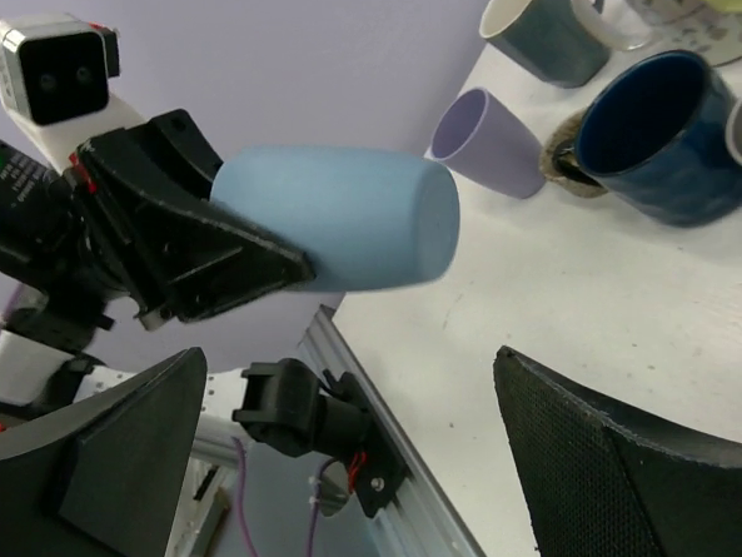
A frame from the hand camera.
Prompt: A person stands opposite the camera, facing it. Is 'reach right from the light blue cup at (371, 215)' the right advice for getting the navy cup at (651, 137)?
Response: no

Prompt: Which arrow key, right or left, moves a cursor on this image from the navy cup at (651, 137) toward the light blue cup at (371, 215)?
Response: left

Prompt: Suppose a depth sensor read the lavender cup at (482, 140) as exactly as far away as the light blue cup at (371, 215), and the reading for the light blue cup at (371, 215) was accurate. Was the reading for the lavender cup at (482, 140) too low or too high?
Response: too low

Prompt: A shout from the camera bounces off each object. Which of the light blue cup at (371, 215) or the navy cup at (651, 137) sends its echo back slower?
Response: the navy cup

